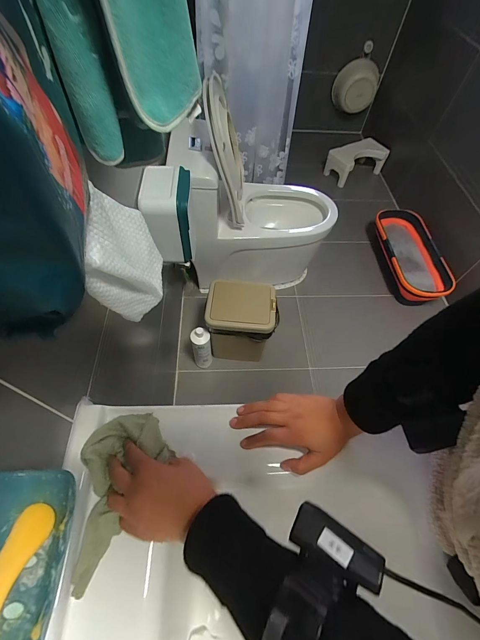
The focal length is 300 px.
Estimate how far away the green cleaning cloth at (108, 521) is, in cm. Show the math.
Edge pixels: (169, 447), (72, 595)
True size: about 21.8 cm
Size in pixels = sqrt((169 - 72)^2 + (595 - 447)^2) = 177 px
Depth = focal length * true size / size in pixels = 300 * 21.8 / 177 = 36.9 cm
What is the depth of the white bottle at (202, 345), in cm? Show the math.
Edge pixels: (199, 327), (203, 369)
True size: about 17.2 cm
Size in pixels = sqrt((203 - 199)^2 + (369 - 327)^2) = 42 px
Depth = focal length * true size / size in pixels = 300 * 17.2 / 42 = 122.9 cm
